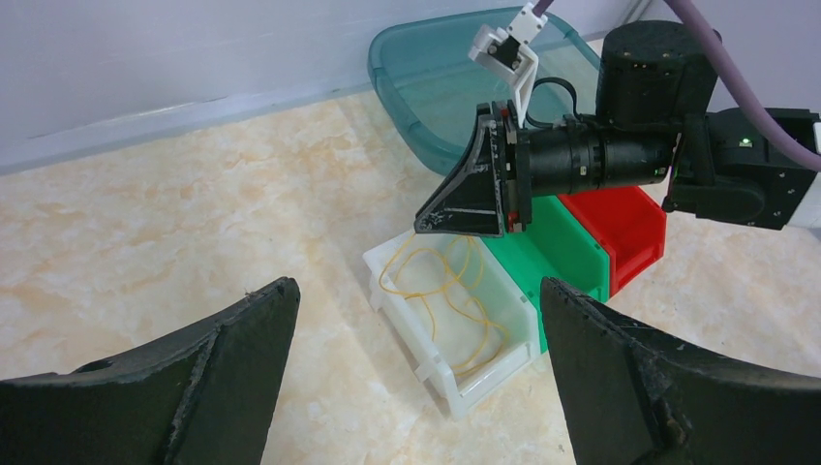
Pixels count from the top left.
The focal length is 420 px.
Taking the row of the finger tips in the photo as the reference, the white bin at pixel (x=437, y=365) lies below it.
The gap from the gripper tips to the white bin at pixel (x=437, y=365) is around 25 cm.
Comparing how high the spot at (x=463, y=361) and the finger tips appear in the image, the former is lower.
